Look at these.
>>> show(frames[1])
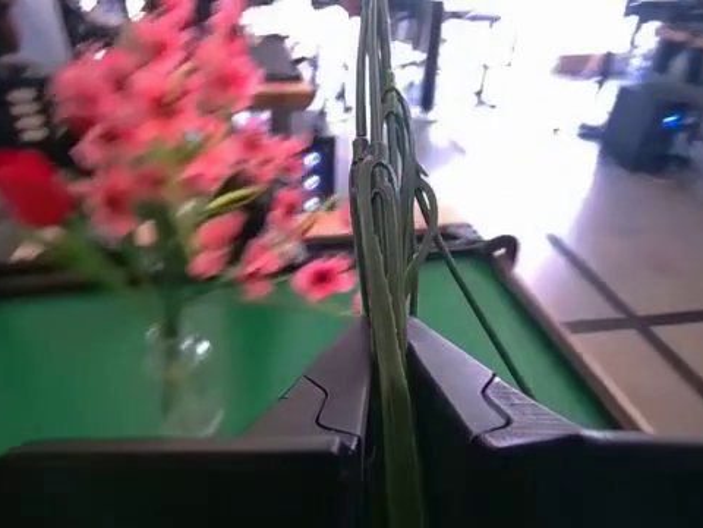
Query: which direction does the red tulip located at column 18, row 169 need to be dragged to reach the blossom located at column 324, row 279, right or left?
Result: Right.
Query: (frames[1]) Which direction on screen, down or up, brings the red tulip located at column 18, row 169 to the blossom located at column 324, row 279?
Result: Down.
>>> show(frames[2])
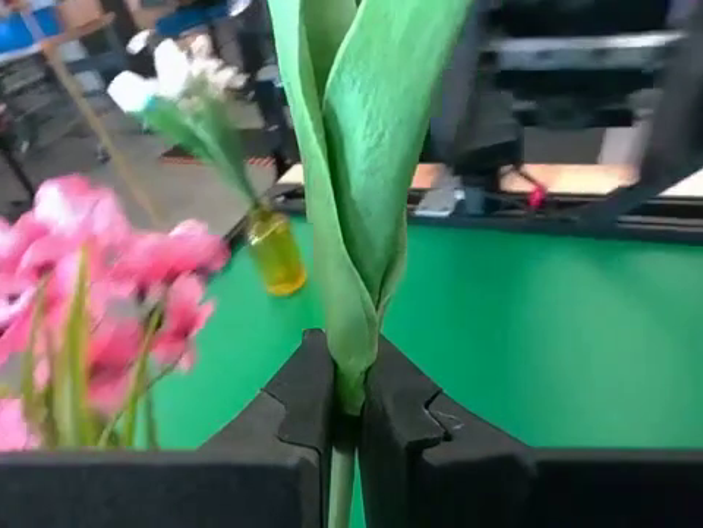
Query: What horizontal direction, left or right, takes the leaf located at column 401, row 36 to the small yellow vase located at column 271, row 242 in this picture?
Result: Left.
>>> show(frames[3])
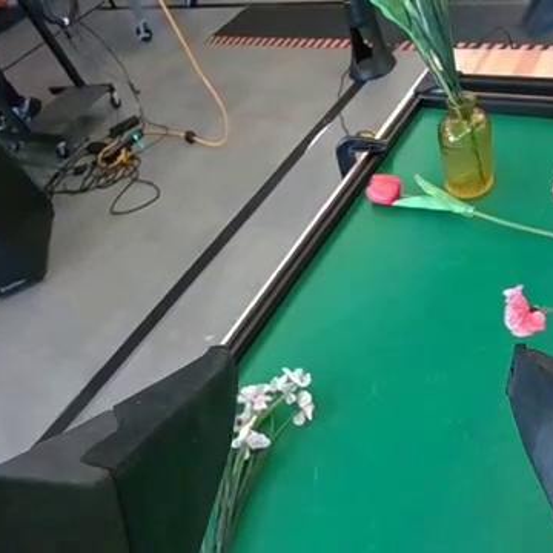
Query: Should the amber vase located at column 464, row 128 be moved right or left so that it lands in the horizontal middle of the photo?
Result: Left.
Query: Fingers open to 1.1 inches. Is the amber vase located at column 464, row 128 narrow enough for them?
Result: No.
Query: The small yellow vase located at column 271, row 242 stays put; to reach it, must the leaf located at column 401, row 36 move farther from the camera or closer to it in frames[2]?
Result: Farther.
